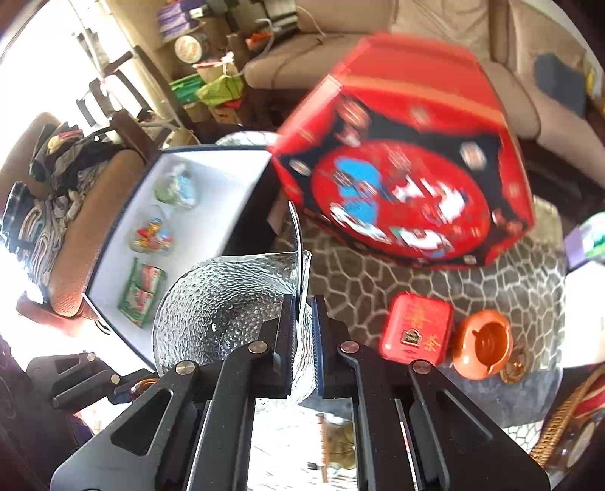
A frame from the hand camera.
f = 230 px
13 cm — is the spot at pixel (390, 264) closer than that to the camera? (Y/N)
N
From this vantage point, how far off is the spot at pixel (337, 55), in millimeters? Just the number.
646
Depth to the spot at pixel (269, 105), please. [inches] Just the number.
39.3
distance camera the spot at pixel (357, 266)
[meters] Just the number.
0.309
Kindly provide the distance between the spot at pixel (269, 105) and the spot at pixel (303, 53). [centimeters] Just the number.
35.7
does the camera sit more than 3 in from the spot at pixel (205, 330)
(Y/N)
Y
